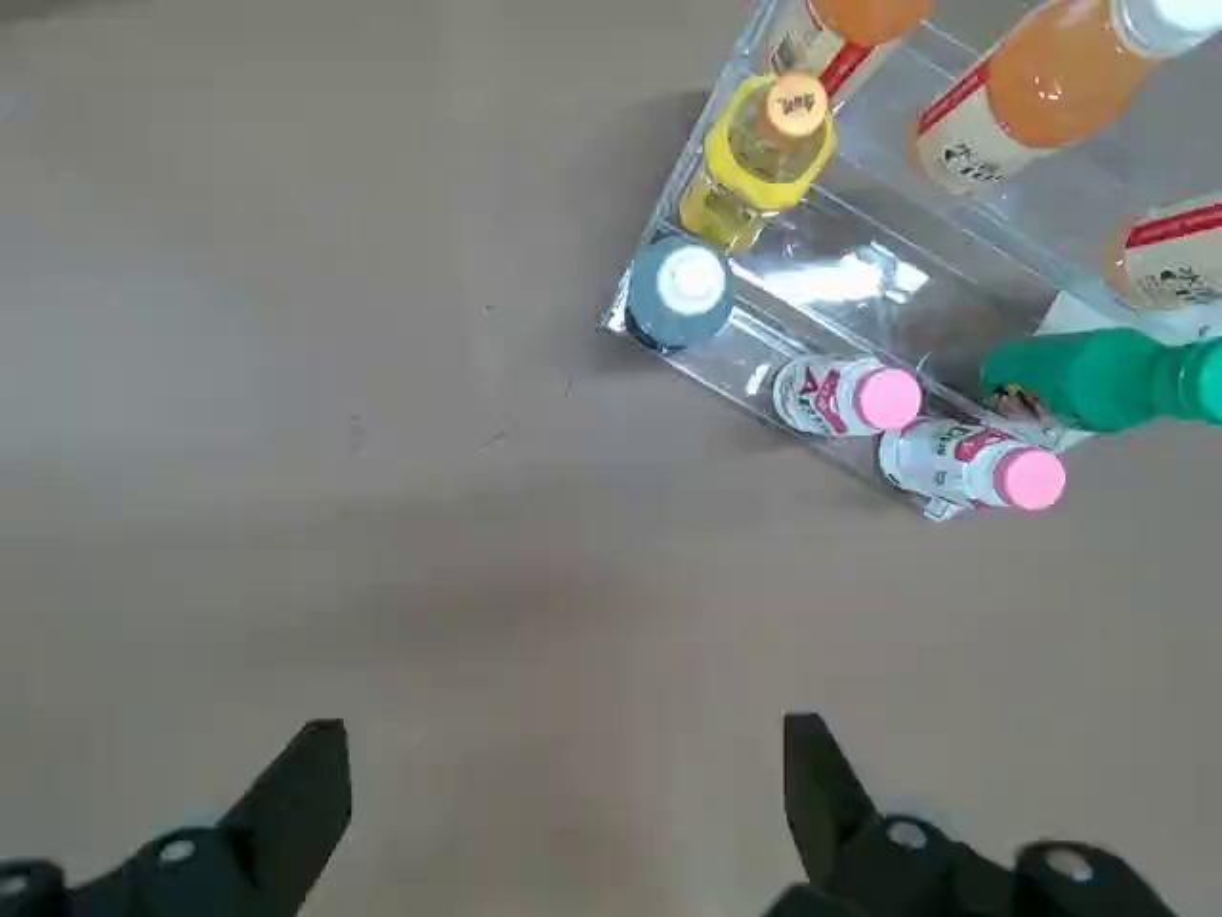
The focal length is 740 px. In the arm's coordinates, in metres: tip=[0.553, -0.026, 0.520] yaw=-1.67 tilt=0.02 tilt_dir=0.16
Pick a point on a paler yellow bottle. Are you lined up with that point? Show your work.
Paler yellow bottle: pixel (770, 142)
Where the gripper would land: (609, 468)
Offset right in the picture: about 0.083 m
Offset up in the picture: about 0.186 m
Picture right, in the arm's axes = (cos(yaw), sin(yaw)) = (cos(-1.67), sin(-1.67)) = (-0.099, -0.995)
Picture up, in the arm's axes = (-sin(yaw), cos(yaw)) = (0.995, -0.099)
Move = offset right * picture right + offset up * picture up = 0.083 * (-0.099, -0.995) + 0.186 * (0.995, -0.099) = (0.177, -0.101) m
Goal = tip + move = (0.553, -0.026) + (0.177, -0.101) = (0.730, -0.127) m
Length of the move = sqrt(0.177^2 + (-0.101)^2) = 0.204 m
Lined up (within 0.02 m)? 0.204 >= 0.02, so no
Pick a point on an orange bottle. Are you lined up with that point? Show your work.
Orange bottle: pixel (1062, 77)
Where the gripper would land: (609, 468)
Offset right in the picture: about 0.200 m
Offset up in the picture: about 0.201 m
Picture right, in the arm's axes = (cos(yaw), sin(yaw)) = (cos(-1.67), sin(-1.67)) = (-0.099, -0.995)
Picture up, in the arm's axes = (-sin(yaw), cos(yaw)) = (0.995, -0.099)
Move = offset right * picture right + offset up * picture up = 0.200 * (-0.099, -0.995) + 0.201 * (0.995, -0.099) = (0.180, -0.219) m
Goal = tip + move = (0.553, -0.026) + (0.180, -0.219) = (0.733, -0.245) m
Length of the move = sqrt(0.180^2 + (-0.219)^2) = 0.283 m
Lined up (within 0.02 m)? 0.283 >= 0.02, so no
